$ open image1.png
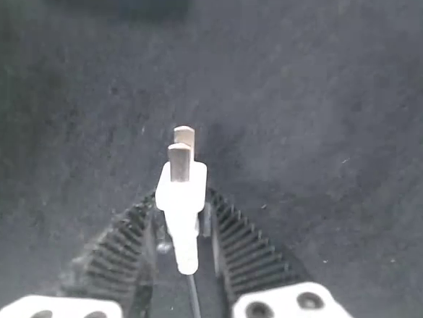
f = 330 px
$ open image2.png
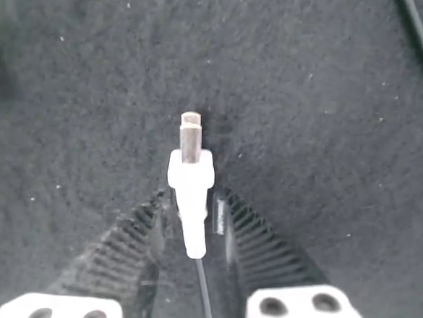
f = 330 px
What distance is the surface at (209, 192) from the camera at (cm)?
12.2
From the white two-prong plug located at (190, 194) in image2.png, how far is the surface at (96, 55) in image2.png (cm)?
5.5
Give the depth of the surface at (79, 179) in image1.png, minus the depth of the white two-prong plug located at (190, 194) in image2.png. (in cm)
2.0
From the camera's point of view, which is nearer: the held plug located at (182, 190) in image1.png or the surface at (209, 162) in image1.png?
held plug located at (182, 190) in image1.png
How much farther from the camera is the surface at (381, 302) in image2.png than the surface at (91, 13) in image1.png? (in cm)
3.1
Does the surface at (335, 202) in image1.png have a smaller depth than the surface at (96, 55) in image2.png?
No.
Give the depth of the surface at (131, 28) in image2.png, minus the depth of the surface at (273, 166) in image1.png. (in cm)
-2.1
